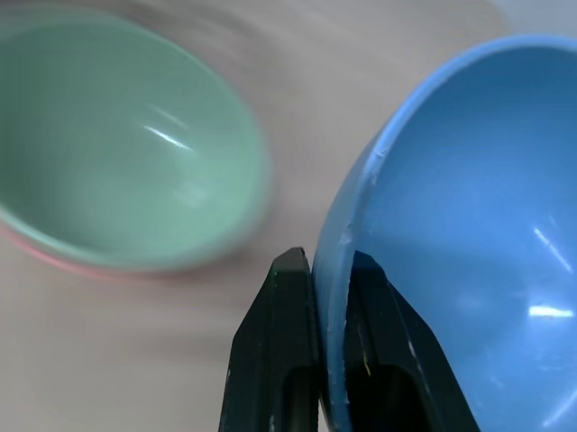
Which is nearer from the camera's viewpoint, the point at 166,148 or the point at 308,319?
the point at 308,319

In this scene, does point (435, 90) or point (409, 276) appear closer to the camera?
point (435, 90)

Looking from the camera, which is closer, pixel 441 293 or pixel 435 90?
pixel 435 90

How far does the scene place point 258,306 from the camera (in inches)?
2.82

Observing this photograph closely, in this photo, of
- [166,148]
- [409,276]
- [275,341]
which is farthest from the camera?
[166,148]

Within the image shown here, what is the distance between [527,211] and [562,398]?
0.07 meters

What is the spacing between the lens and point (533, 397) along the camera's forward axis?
0.440ft

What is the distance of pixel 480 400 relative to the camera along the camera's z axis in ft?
0.43

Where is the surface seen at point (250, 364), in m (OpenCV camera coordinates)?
(-0.006, 0.025, 0.060)

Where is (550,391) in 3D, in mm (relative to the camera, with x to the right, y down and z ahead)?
(102, 67, 134)

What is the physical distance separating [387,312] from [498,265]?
9.5 centimetres

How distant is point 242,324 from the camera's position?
0.07 meters

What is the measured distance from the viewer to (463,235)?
13.0 centimetres

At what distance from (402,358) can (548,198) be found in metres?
0.11

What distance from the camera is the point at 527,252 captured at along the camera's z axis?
13.9 centimetres

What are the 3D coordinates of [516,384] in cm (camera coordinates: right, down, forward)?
(8.9, 6.5, 13.5)

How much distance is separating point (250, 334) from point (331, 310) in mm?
15

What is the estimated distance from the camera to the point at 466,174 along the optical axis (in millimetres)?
122

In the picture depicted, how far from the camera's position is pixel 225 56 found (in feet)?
0.98

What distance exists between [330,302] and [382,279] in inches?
0.57

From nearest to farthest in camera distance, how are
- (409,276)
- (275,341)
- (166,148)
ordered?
(275,341) → (409,276) → (166,148)

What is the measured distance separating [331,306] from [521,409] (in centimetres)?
12.1

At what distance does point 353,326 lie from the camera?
66mm
